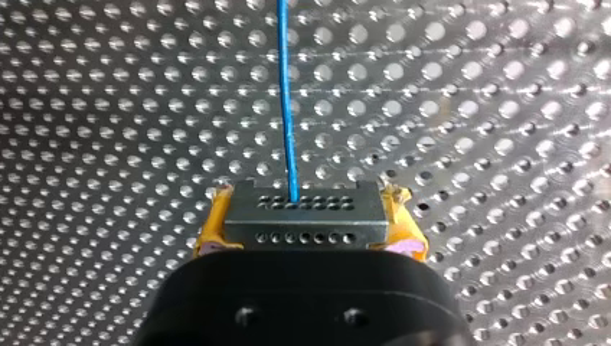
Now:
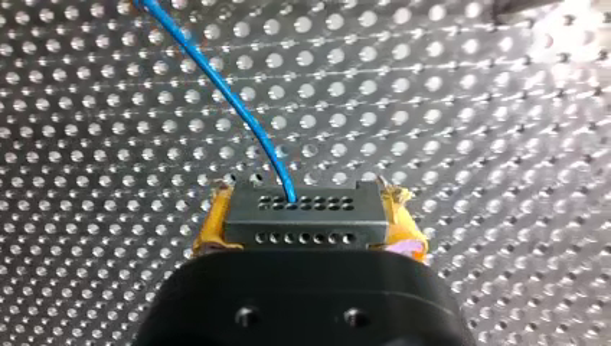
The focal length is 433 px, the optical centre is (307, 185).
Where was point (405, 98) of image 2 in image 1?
out of view
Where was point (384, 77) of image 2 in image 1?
out of view
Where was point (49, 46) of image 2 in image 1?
[316, 71]
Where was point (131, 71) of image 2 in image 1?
[424, 107]
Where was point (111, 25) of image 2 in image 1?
[409, 48]
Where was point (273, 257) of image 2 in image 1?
on the gripper
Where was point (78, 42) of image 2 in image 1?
[356, 67]
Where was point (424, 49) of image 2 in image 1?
out of view
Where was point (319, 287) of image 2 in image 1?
on the gripper
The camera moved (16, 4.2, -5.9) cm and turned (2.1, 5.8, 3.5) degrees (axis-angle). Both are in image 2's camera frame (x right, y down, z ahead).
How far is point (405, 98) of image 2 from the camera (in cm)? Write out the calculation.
In image 1: out of view, so can't triangulate
Estimated depth ≈ 27.5 cm
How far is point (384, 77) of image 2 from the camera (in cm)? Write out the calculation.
In image 1: out of view, so can't triangulate
Estimated depth ≈ 27.3 cm
